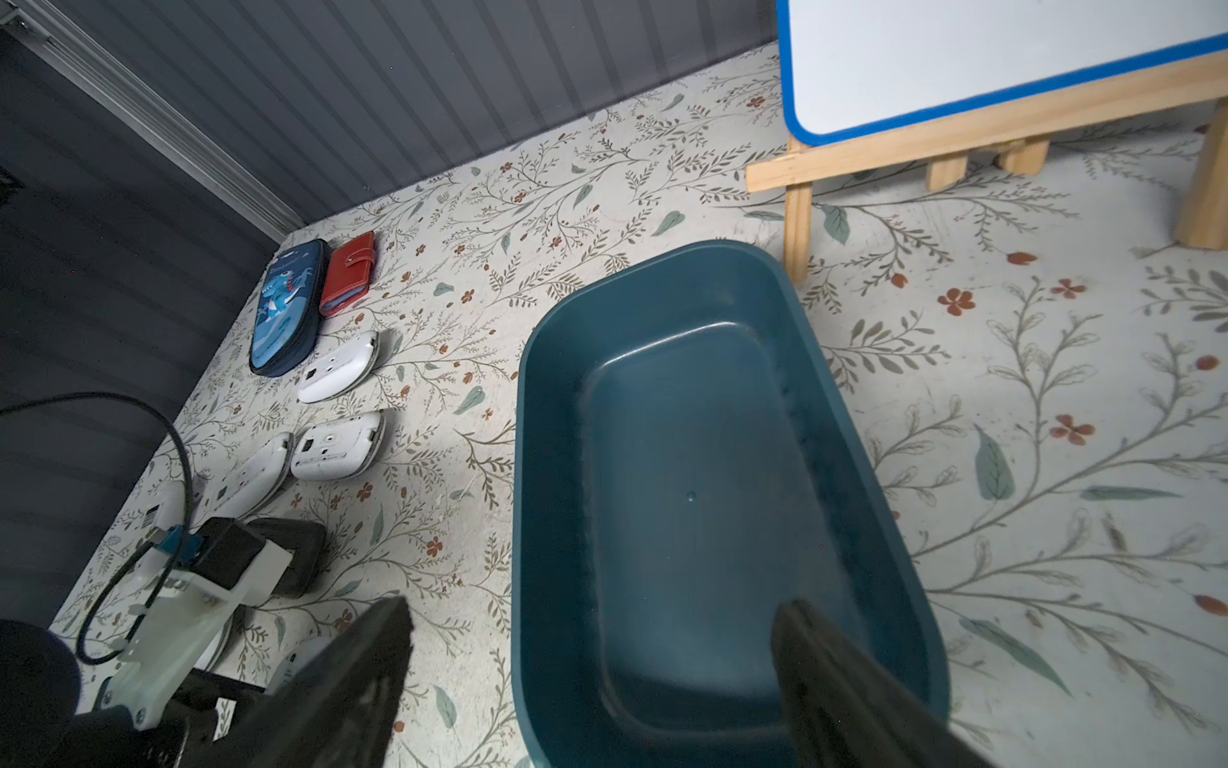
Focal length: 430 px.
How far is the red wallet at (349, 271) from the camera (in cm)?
60.3
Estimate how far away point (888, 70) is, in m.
0.20
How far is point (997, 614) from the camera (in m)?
0.18
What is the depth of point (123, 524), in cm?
54.7
